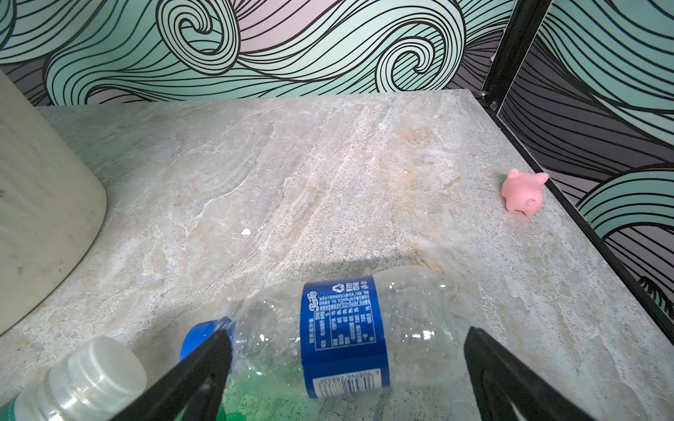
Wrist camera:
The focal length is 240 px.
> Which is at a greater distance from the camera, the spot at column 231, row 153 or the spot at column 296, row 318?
The spot at column 231, row 153.
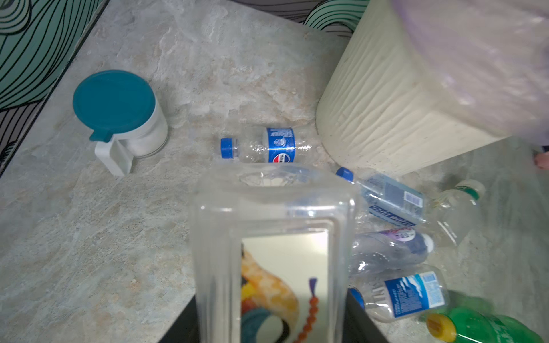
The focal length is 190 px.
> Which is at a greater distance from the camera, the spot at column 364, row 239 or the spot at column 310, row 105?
The spot at column 310, row 105.
